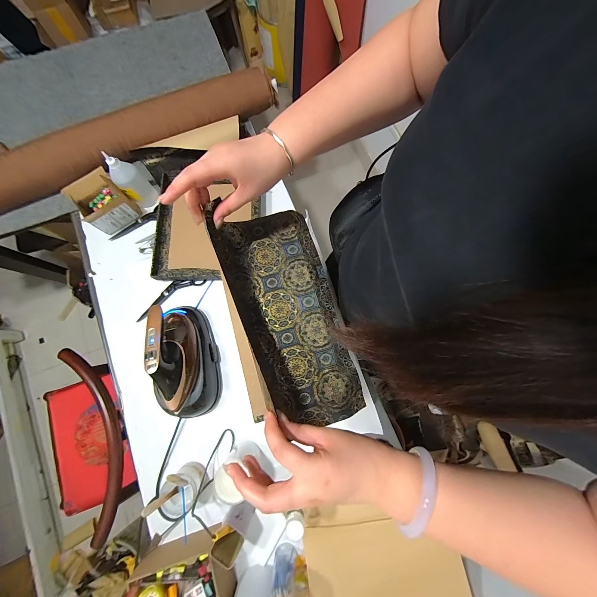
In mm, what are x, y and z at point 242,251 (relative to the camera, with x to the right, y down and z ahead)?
(-95, -78, 426)

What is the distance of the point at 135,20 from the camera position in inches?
59.65

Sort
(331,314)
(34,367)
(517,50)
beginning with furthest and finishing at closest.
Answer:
(34,367) > (331,314) > (517,50)

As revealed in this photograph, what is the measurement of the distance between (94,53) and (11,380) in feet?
5.385

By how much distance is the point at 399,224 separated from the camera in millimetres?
230

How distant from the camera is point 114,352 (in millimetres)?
754

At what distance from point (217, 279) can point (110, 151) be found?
52.0 centimetres

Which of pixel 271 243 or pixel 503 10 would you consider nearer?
pixel 503 10

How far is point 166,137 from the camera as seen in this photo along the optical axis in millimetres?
807

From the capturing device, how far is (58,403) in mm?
962

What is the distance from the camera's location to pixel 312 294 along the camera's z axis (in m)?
0.418

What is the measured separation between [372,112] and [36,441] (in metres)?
2.077

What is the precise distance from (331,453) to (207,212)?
0.335 m

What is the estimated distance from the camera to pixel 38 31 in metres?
1.468

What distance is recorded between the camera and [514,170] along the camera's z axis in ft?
0.514

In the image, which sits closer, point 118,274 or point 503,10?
point 503,10

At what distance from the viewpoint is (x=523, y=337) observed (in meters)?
0.146

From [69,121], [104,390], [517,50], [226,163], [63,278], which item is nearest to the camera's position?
[517,50]

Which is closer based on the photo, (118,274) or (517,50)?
(517,50)

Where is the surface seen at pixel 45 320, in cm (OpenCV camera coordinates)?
(-147.7, 12.8, 147.7)

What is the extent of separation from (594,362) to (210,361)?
2.324 feet

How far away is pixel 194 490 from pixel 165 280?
1.842ft

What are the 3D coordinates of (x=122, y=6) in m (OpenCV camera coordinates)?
(-0.997, -1.651, 1.431)
